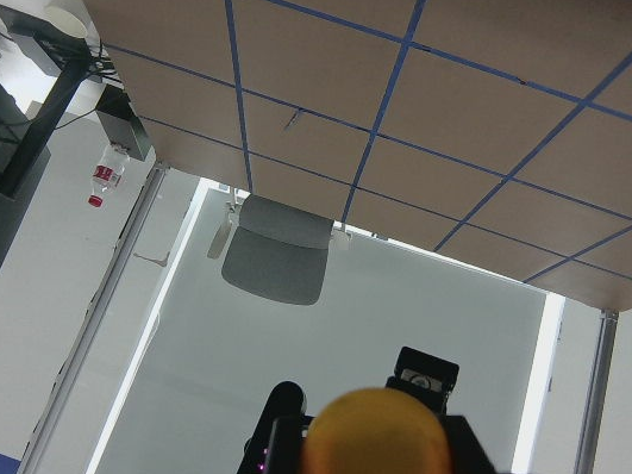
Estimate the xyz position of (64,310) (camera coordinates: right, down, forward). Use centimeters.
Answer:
(-106.5, 31.1, 236.1)

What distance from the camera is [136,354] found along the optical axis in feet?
7.714

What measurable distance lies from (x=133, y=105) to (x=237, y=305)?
1.414m

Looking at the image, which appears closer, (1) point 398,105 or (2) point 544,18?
(2) point 544,18

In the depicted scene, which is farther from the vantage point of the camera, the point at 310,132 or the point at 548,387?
the point at 548,387

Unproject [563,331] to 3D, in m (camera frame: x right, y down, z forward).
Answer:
(1.105, 0.423, 2.432)

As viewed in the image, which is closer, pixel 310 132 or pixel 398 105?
pixel 398 105

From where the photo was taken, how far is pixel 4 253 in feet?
4.109

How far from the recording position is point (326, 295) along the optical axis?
95.55 inches

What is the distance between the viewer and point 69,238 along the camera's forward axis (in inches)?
95.37

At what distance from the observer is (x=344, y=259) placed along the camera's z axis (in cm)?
246.5

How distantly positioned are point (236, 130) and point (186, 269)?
1.456m

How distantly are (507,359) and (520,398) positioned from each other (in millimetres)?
176

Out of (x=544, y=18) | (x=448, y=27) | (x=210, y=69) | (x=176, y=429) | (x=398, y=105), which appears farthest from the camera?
(x=176, y=429)

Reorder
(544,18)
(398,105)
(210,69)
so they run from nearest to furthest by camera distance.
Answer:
(544,18) → (398,105) → (210,69)

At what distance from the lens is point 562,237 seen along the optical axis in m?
1.074

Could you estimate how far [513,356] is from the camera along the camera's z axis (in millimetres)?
2407

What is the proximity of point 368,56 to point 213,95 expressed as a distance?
0.336m

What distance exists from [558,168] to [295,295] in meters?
1.500

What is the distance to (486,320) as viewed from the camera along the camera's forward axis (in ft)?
7.988

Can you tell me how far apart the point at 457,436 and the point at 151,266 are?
2402 mm

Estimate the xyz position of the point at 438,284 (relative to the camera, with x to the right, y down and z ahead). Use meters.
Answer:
(0.549, 0.211, 2.460)

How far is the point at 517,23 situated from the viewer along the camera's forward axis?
61.7 centimetres
